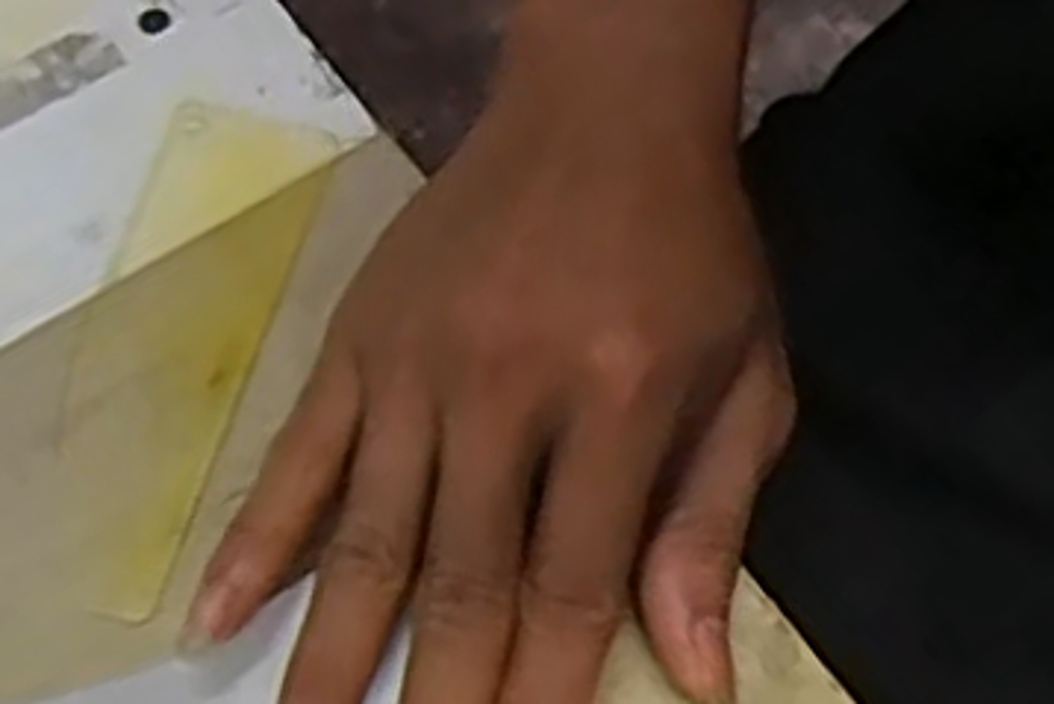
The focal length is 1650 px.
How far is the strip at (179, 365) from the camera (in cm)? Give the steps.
Edges: (289, 120), (93, 613)
True size ≈ 11.8 cm
Size in the image = sqrt((289 - 93)^2 + (613 - 120)^2) = 531 px
Depth = focal length * true size / size in the image = 1650 * 11.8 / 531 = 36.7 cm
